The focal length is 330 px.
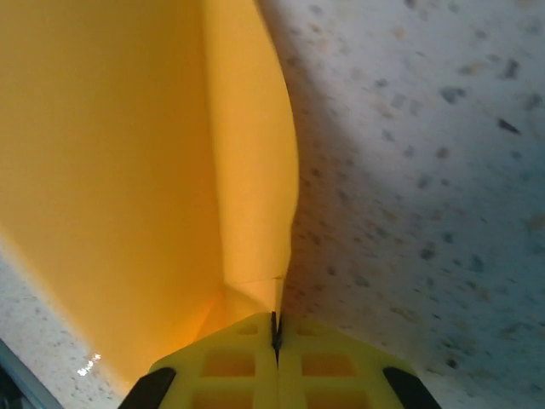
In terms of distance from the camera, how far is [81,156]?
0.329 ft

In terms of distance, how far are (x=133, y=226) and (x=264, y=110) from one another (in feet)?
0.189

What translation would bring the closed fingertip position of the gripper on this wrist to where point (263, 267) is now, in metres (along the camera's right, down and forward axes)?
(-0.004, -0.017, 0.005)

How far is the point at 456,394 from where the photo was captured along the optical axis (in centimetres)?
7.9

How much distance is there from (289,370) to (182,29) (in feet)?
0.283

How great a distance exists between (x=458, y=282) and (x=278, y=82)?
6.4 centimetres

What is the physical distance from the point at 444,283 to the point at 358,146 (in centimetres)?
3.7

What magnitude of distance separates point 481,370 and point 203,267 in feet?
0.262

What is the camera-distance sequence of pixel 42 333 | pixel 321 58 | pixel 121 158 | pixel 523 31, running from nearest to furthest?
pixel 523 31, pixel 321 58, pixel 121 158, pixel 42 333

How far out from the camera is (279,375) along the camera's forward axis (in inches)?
2.39

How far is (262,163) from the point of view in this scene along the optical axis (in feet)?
0.296

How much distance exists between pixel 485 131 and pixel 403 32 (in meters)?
0.027

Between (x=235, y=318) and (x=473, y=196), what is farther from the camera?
(x=235, y=318)

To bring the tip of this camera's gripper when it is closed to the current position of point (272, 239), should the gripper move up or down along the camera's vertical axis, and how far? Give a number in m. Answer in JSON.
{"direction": "up", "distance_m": 0.026}

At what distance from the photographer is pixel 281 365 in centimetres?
6.4

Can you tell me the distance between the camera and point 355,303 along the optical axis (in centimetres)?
8.9

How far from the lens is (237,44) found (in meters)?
0.085

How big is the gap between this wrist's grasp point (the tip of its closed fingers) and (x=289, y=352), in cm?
2.4

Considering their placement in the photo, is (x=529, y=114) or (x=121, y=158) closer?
(x=529, y=114)

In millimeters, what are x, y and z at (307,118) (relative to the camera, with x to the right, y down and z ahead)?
(9, -23, 85)

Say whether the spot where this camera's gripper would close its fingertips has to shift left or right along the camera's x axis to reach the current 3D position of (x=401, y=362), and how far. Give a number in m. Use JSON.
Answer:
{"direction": "right", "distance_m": 0.024}

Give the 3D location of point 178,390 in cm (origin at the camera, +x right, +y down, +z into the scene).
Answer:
(-1.6, 3.1, 5.7)

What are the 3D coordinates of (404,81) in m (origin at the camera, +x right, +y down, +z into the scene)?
(0.028, -0.027, 0.071)

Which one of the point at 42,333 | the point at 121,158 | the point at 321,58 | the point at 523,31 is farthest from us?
the point at 42,333

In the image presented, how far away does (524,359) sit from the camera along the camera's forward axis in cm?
7.0

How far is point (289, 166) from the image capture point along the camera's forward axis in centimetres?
8.8

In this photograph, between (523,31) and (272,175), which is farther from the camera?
(272,175)
